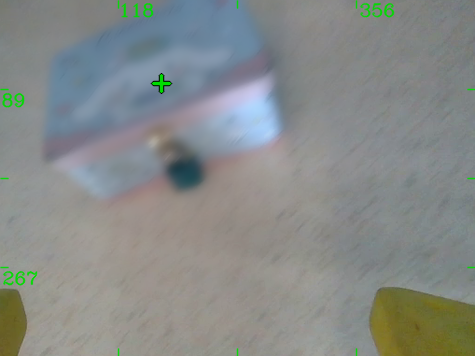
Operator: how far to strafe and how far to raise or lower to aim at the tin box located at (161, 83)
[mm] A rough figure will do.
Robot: 23 mm left and 13 mm up
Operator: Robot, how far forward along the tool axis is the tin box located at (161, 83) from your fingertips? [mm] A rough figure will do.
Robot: Approximately 193 mm
